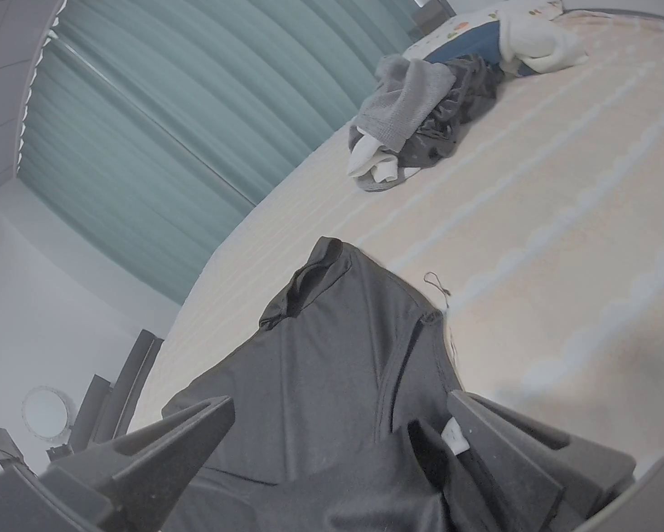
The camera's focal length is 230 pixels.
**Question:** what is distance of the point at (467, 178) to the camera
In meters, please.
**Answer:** Roughly 0.23 m.

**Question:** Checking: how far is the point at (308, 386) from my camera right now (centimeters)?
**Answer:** Roughly 20 cm.

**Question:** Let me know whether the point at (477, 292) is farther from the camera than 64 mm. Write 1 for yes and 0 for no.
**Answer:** 1

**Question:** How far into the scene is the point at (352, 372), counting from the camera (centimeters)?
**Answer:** Roughly 18 cm.

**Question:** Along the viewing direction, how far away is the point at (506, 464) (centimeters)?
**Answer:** Roughly 4 cm.

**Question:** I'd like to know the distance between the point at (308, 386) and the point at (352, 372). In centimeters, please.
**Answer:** Roughly 5 cm.

